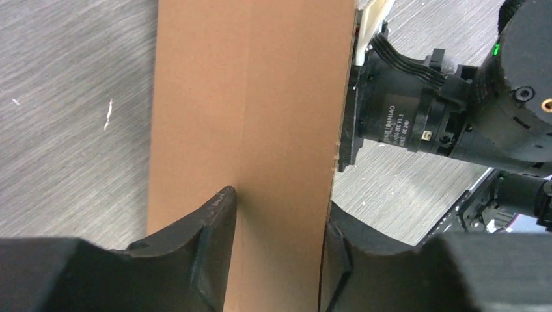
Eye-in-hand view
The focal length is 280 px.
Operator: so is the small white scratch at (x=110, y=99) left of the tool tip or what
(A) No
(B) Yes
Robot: B
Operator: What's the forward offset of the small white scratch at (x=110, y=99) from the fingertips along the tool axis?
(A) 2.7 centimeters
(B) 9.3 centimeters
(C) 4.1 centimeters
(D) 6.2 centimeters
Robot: B
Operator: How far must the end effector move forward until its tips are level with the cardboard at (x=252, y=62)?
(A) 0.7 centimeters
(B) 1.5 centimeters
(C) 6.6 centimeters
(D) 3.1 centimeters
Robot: D
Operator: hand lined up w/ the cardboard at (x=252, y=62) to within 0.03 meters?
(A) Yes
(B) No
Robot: B
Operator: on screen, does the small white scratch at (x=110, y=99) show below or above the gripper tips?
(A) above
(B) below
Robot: A
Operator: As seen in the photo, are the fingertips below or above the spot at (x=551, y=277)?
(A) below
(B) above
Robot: B
